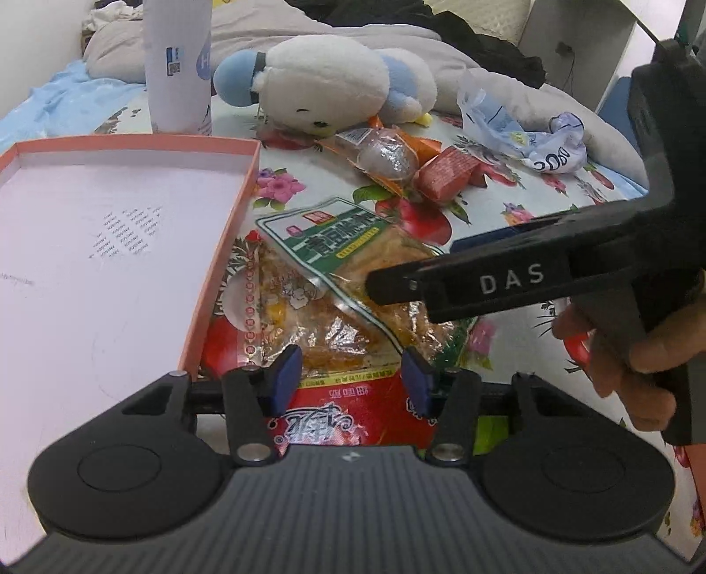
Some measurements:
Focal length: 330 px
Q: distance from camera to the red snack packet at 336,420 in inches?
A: Estimated at 5.9 inches.
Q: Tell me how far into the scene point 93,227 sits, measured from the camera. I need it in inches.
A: It's 7.4 inches away.
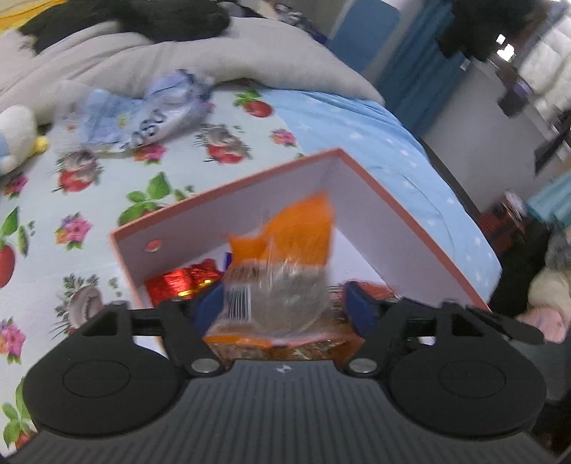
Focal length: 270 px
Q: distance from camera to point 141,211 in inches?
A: Estimated at 12.8 inches.
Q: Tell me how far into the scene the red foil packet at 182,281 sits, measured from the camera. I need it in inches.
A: It's 11.0 inches away.
